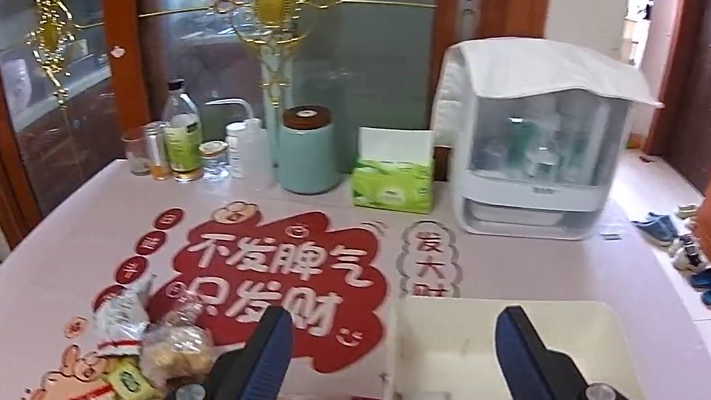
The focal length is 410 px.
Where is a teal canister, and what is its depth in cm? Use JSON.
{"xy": [304, 148], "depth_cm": 66.5}
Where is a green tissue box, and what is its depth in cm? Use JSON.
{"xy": [393, 166], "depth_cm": 67.1}
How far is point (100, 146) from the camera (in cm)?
85.2
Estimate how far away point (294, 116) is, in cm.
67.1
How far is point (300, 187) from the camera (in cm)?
70.4
